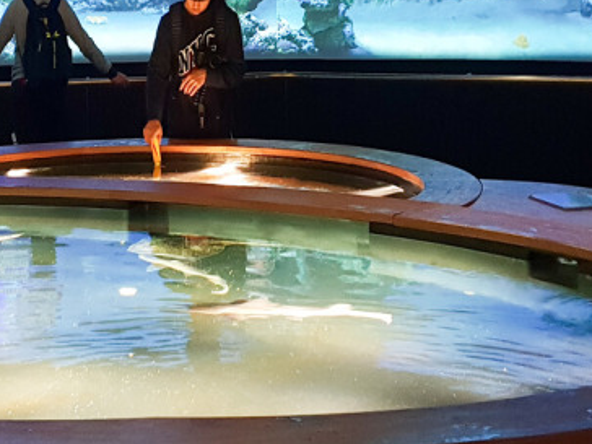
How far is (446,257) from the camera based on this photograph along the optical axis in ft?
11.4

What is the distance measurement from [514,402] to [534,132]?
6.28 meters

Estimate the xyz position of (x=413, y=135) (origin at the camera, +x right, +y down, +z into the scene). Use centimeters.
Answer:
(85, -63, 873)

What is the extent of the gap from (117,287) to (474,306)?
101 centimetres

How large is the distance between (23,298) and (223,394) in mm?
990

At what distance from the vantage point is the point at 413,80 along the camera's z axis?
8607 millimetres

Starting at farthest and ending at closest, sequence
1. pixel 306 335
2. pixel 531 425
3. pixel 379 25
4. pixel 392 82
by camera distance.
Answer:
1. pixel 379 25
2. pixel 392 82
3. pixel 306 335
4. pixel 531 425

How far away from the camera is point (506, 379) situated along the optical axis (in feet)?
8.53

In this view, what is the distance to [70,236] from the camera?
4044 mm

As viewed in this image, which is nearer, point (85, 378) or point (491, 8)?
point (85, 378)

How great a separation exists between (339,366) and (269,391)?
215 millimetres

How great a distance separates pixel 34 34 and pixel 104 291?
13.4 feet

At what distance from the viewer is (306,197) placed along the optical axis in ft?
12.8

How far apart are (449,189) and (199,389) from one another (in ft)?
8.60

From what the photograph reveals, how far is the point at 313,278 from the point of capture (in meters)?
3.47

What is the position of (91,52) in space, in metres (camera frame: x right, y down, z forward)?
(-1.27, -1.05, 7.28)

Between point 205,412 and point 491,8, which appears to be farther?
point 491,8

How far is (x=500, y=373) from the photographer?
2643mm

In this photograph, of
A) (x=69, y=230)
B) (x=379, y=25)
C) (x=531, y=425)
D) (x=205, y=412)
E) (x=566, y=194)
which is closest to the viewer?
(x=531, y=425)

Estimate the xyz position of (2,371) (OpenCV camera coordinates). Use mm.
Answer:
(-673, 344, 2691)

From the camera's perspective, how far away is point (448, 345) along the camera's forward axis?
2851 mm

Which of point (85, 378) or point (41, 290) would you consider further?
point (41, 290)

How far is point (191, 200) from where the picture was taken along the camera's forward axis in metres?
3.99
